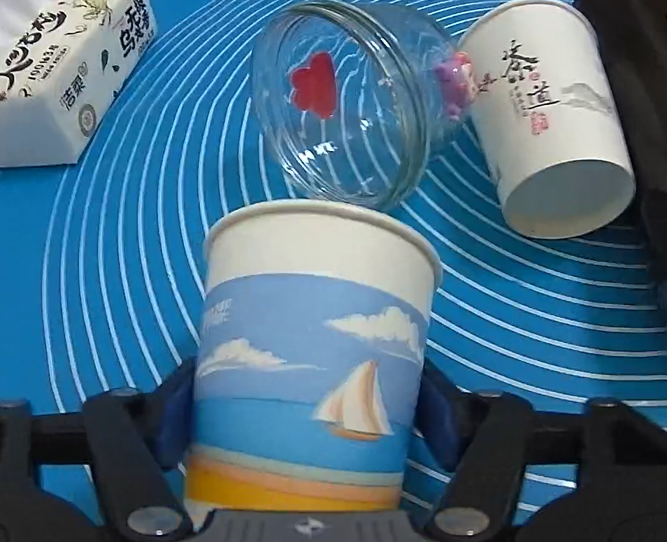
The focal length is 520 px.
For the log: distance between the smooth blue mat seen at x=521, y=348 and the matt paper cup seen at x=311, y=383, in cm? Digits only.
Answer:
9.4
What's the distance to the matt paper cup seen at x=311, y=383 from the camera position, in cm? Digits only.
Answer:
10.5
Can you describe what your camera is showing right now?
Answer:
My gripper is around a paper cup decorated with a seaside picture, above a blue surface with curved white lines. Beyond it are a clear glass jar lying on its side, another paper cup with Chinese writing, and part of a white package with printed text. Something dark runs along the right edge.
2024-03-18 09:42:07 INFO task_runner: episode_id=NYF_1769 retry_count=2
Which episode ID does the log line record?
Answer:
The log line records the episode ID NYF_1769.
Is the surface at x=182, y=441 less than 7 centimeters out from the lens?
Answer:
No.
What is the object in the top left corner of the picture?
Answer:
A white package with Chinese writing
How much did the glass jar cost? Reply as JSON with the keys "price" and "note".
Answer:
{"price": null, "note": "The price of the jar can't be told from the photo."}
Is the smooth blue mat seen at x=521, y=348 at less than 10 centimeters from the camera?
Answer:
No.
